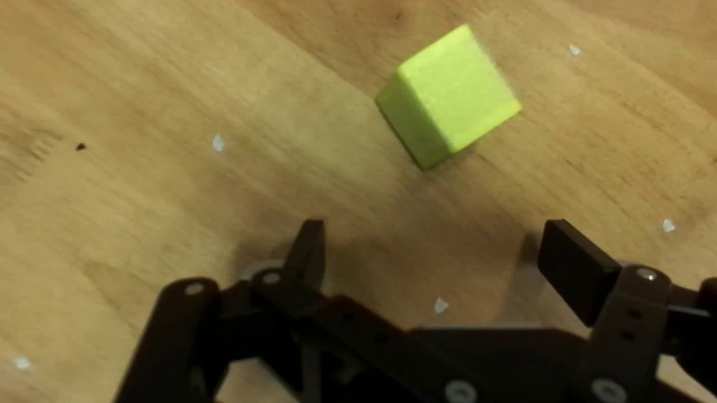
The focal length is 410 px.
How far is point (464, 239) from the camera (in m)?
0.166
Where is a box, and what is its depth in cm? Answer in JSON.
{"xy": [451, 95], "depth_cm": 13.4}
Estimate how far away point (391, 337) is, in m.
0.083
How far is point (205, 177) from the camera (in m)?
0.159
